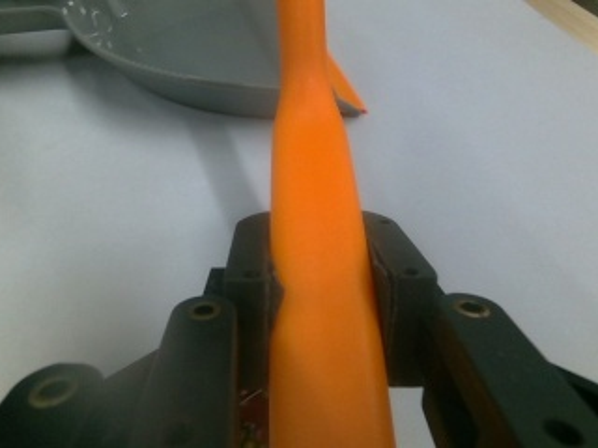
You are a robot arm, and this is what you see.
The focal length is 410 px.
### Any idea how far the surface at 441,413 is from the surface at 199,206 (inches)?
5.3 in

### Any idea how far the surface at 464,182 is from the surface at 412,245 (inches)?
5.3 in

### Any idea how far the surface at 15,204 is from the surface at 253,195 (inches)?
4.1 in

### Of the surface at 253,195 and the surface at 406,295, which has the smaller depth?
the surface at 406,295

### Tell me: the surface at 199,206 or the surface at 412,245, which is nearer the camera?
the surface at 412,245

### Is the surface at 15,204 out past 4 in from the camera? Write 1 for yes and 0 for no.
1

